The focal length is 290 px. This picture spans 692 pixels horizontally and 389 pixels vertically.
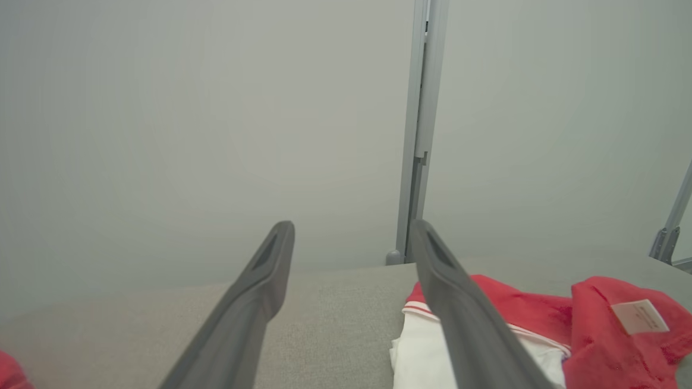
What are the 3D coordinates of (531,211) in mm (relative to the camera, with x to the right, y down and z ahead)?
(518, 47, 793)

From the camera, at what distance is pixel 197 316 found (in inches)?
13.65

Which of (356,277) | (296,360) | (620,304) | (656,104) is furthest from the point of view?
(656,104)

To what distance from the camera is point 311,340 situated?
0.306 m

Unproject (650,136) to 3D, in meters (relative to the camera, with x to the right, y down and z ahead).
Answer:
(0.877, -0.167, 0.768)

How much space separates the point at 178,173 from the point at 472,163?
26.23 inches

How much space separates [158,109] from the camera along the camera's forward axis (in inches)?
20.77

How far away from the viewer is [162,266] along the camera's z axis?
631mm

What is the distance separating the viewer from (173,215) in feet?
1.973

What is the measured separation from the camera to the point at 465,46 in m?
0.620

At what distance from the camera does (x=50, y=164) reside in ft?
1.679

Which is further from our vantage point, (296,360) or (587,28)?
(587,28)

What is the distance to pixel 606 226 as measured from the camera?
85.2 centimetres

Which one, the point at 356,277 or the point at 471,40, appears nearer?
the point at 356,277

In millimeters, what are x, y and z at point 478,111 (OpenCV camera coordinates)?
(316, -198, 678)

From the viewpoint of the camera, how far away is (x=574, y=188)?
789 millimetres

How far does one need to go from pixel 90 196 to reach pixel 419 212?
0.698m

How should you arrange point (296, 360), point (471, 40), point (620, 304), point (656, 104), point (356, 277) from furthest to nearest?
point (656, 104) → point (471, 40) → point (356, 277) → point (296, 360) → point (620, 304)

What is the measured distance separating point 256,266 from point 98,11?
0.605 meters

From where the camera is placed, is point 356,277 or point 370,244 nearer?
point 356,277

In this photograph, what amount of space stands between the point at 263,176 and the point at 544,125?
0.701 m

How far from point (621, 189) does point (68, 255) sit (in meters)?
1.400

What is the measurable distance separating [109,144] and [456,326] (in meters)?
0.658
